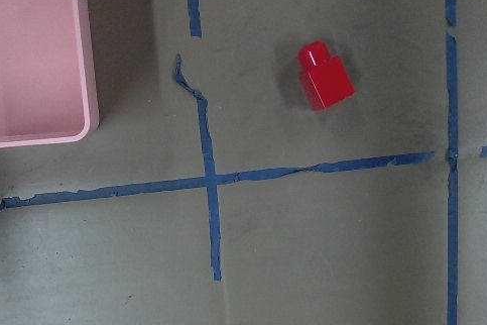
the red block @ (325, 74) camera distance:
41.4 centimetres
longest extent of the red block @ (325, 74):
5.8 centimetres
